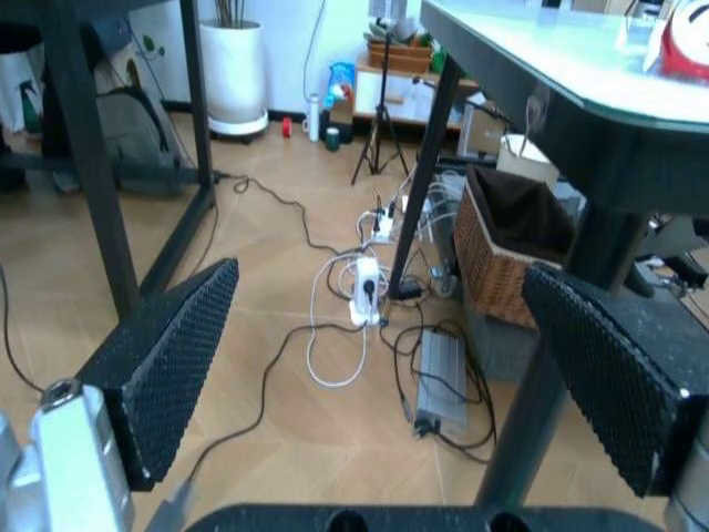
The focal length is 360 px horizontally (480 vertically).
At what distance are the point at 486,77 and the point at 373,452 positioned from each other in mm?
756

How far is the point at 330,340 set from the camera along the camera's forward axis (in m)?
1.18

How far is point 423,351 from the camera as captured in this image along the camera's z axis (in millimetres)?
1109

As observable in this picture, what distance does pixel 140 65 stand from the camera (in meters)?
1.92

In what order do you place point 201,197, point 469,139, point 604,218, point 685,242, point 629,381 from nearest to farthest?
point 629,381, point 604,218, point 685,242, point 201,197, point 469,139

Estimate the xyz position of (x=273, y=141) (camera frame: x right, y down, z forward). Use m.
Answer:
(-0.515, -0.615, 2.318)

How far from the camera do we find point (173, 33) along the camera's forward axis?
234.0 cm

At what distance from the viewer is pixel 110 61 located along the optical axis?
5.528 feet

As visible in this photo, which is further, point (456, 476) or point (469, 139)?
point (469, 139)

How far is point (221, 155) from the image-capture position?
6.837 feet

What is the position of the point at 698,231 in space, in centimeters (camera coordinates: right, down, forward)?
(112.5, -8.9, 115.5)

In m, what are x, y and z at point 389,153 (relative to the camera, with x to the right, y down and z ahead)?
(0.240, -0.554, 2.313)

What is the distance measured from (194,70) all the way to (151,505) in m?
1.19

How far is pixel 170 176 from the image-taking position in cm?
160.0

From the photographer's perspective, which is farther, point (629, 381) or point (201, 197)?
point (201, 197)

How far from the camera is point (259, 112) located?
2258mm

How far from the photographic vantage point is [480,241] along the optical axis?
3.624ft

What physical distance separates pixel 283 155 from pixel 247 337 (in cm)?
121.7

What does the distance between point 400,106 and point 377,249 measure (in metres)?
0.98

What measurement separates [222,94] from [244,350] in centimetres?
142.5

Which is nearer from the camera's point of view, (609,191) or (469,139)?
(609,191)

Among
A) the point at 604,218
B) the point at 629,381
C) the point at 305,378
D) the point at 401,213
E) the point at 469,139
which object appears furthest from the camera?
the point at 469,139

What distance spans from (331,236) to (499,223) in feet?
2.29
